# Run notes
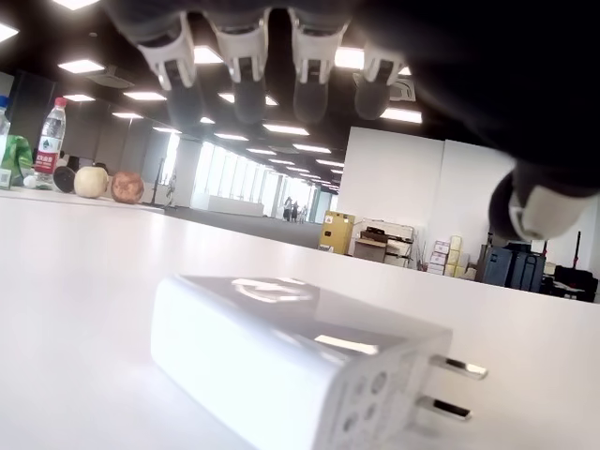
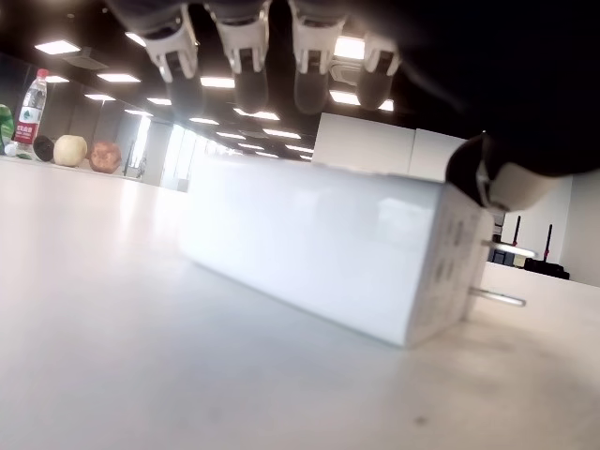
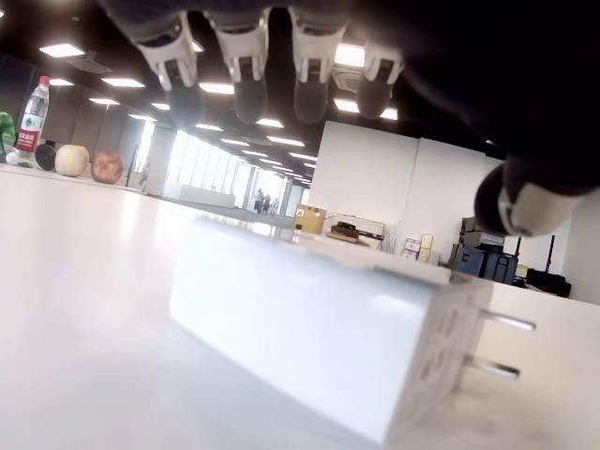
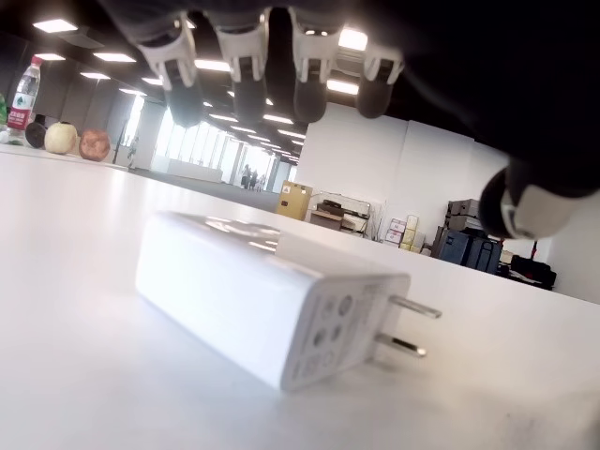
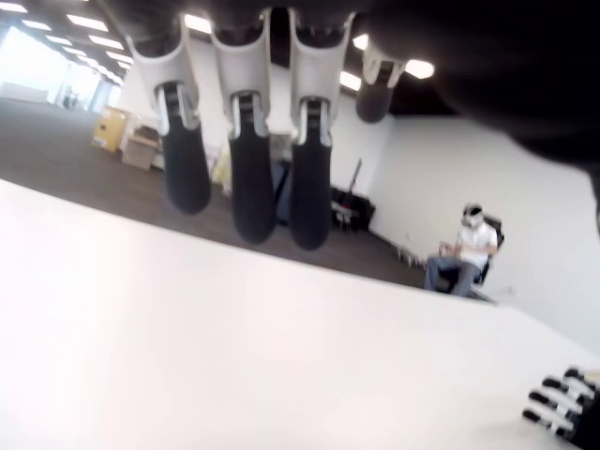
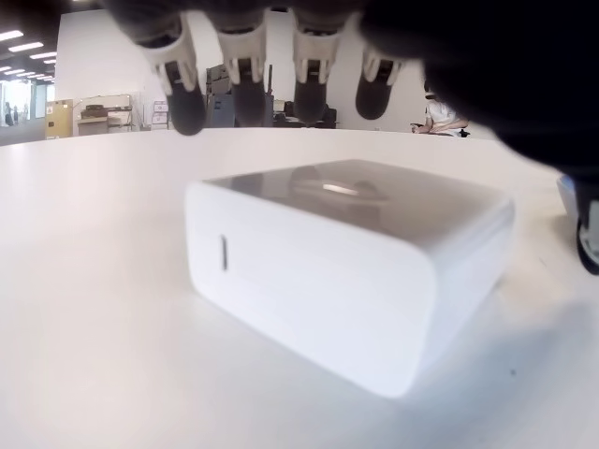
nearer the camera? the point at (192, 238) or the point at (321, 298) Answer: point at (321, 298)
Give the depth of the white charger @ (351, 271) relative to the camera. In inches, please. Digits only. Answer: 2.3
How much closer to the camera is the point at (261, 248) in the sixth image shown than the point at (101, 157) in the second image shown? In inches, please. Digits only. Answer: 25.0
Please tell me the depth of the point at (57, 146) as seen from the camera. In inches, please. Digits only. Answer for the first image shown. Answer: 30.1
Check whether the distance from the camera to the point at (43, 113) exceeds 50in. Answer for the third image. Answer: No
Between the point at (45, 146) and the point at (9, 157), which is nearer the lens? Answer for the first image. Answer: point at (9, 157)
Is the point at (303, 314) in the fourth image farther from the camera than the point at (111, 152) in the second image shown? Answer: No
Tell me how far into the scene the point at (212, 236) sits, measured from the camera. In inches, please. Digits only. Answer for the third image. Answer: 3.3
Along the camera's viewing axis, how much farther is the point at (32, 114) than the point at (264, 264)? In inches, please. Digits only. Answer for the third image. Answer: 24.4
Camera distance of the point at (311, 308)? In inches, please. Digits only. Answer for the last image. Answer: 2.6
